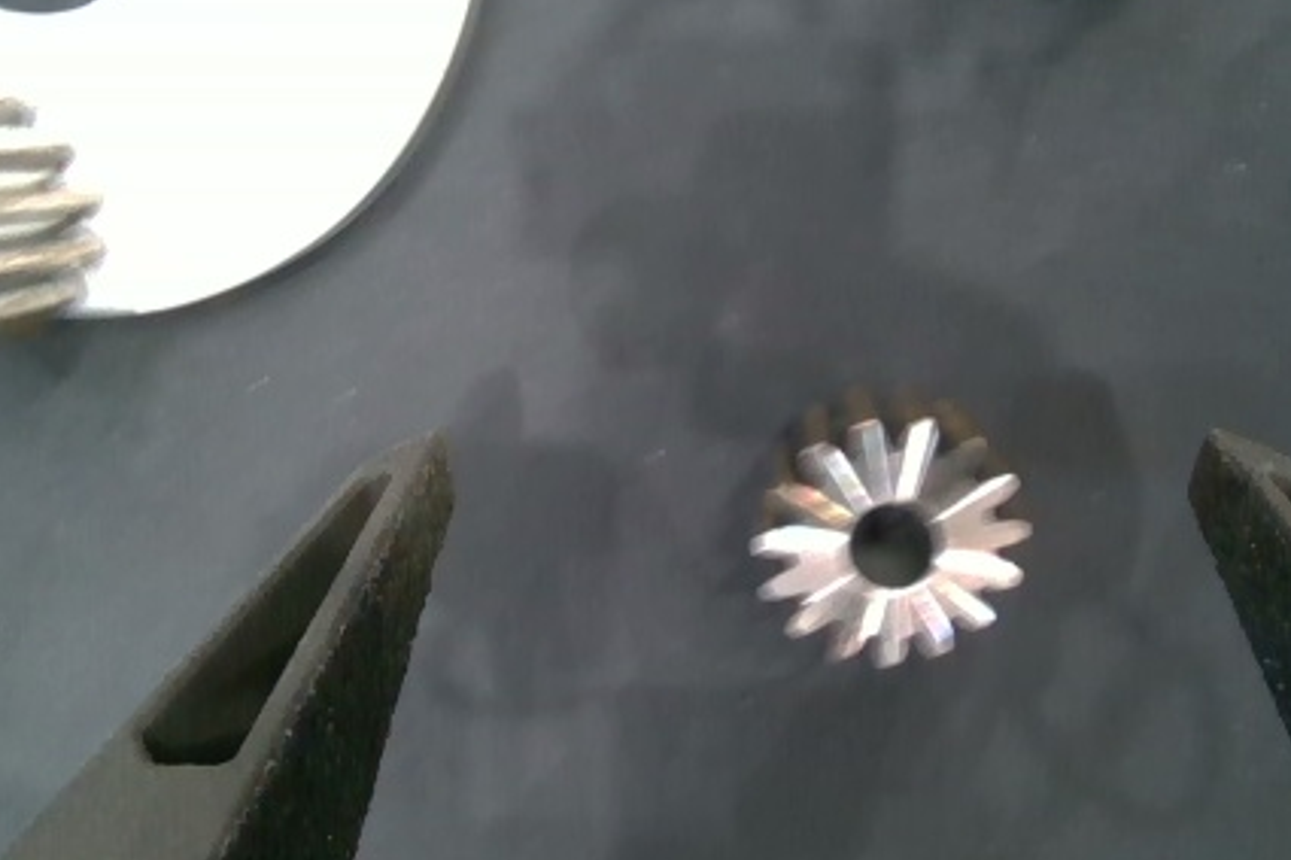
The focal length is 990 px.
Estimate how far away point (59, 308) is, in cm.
15.8
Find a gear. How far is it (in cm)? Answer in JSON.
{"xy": [888, 542], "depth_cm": 15.8}
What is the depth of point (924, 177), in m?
0.159
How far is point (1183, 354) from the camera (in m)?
0.168
